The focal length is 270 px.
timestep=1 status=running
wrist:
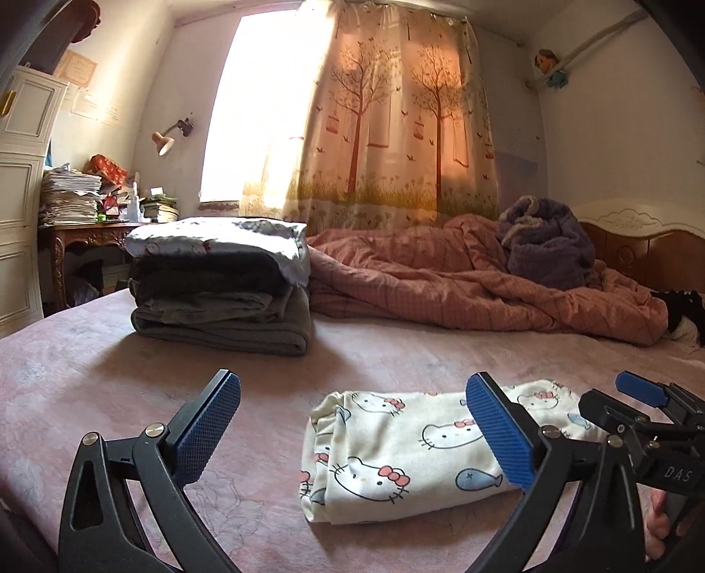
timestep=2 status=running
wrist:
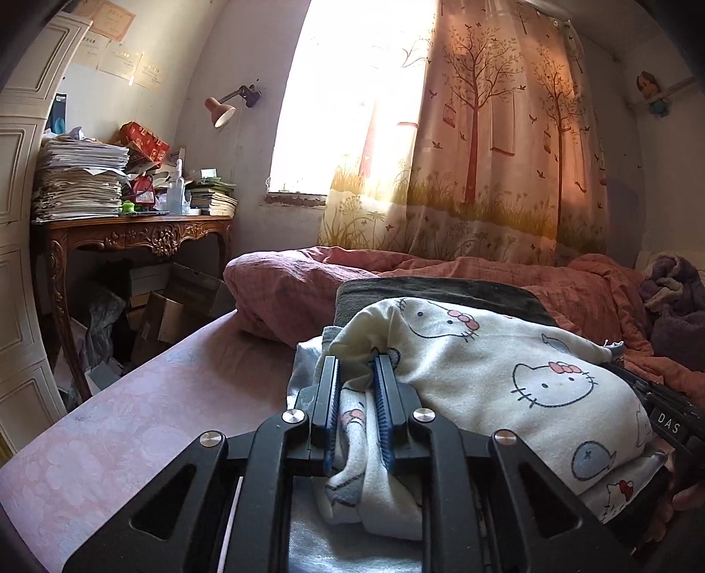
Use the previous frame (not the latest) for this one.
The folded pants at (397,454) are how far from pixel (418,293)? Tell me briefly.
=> About 0.415 m apart.
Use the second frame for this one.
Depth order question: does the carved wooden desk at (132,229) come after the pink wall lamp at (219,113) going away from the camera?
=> Nope.
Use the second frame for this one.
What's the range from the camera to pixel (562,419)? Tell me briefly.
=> Around 0.073 m.
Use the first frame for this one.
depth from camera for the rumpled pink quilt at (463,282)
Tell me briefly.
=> Estimated at 0.616 m.
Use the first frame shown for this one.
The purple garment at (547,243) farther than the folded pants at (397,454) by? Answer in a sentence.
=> That's about 0.544 m.
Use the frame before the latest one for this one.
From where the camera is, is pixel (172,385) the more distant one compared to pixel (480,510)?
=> Yep.
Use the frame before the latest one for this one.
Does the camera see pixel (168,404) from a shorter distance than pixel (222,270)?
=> Yep.
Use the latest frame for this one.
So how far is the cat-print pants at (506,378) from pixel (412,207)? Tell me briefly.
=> ~1.031 m
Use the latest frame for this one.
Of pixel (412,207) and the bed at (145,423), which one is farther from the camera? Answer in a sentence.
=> That would be pixel (412,207).
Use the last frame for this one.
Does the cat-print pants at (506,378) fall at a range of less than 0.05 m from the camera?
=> Nope.
